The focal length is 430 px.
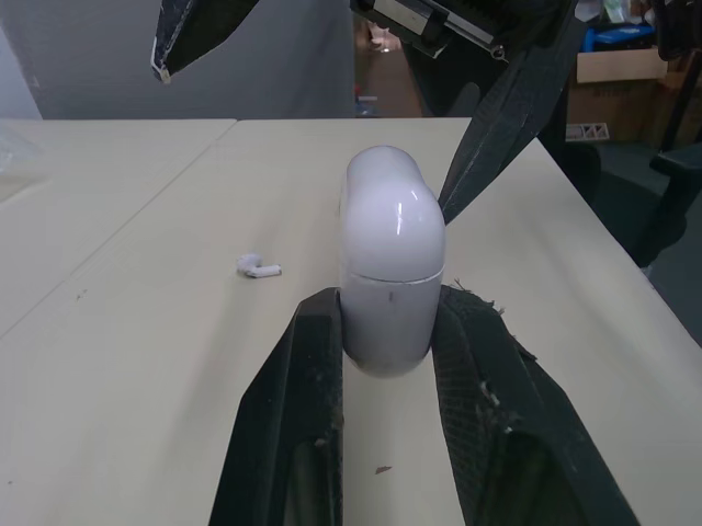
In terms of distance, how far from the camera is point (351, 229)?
3.12 inches

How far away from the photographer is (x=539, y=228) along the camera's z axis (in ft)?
1.061

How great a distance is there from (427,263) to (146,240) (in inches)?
11.92

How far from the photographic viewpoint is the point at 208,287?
0.274m

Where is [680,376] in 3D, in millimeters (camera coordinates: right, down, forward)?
(154, 53, 200)

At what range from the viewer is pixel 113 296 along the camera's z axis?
0.271 meters

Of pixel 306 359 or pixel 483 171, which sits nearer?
pixel 306 359

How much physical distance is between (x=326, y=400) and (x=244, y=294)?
213 millimetres

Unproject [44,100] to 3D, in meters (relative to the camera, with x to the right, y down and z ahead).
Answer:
(-0.532, -0.281, 0.736)

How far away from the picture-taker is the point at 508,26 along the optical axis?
12.2 centimetres

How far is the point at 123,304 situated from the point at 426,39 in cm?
22.9

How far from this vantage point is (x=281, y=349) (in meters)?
0.073

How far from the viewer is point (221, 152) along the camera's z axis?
48.3cm

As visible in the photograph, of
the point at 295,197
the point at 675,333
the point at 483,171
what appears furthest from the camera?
the point at 295,197

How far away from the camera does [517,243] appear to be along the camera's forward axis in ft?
1.007

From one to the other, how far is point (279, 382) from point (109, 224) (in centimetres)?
34.4

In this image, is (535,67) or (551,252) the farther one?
(551,252)

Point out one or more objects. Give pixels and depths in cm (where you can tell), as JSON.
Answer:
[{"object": "glossy white earbud case", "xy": [392, 263], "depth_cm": 7.5}, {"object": "table", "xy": [132, 362]}]
